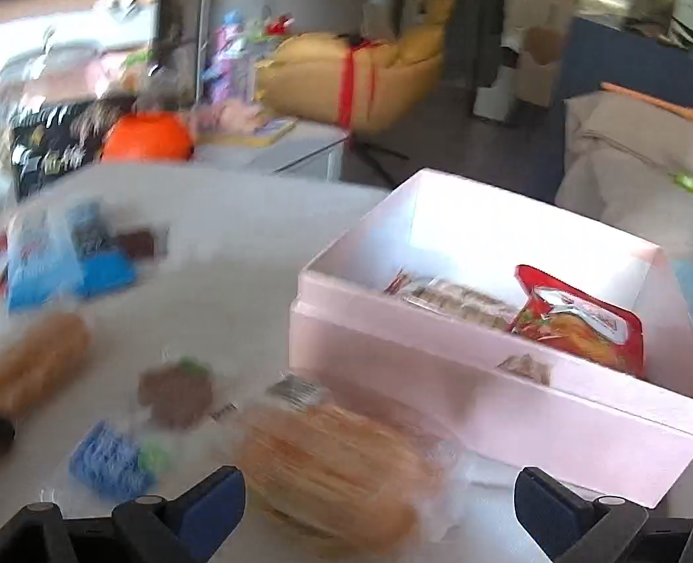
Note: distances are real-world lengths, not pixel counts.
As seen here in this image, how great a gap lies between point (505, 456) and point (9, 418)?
0.790ft

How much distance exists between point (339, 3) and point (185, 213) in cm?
454.5

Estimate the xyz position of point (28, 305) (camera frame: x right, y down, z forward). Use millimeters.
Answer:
(-208, 7, 274)

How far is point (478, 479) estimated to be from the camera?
0.20 meters

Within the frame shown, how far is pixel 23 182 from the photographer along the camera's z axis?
0.72 m

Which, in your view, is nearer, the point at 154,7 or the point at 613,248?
the point at 613,248

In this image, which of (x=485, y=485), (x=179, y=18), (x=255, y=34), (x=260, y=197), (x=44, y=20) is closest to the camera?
(x=485, y=485)

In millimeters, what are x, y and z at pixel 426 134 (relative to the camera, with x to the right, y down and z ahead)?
(493, -952, 3035)

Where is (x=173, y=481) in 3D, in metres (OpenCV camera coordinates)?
(-0.076, 0.083, 0.191)

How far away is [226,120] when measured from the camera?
1059 millimetres

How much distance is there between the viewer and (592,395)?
0.597 ft

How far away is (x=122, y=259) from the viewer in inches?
12.68

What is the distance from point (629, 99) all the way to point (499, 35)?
591 mm

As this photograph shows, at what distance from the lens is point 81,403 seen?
0.729 ft

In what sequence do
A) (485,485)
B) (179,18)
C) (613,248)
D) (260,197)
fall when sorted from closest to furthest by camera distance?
(485,485) → (613,248) → (260,197) → (179,18)

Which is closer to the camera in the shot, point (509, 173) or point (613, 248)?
point (613, 248)

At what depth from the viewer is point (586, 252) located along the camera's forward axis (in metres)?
0.34

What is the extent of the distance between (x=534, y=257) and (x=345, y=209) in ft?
0.60

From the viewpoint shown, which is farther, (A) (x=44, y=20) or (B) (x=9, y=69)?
(A) (x=44, y=20)

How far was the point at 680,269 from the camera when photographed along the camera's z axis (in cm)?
68.1

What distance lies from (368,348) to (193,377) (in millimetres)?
91

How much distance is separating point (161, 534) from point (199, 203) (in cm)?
40.8

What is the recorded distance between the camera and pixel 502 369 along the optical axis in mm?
196
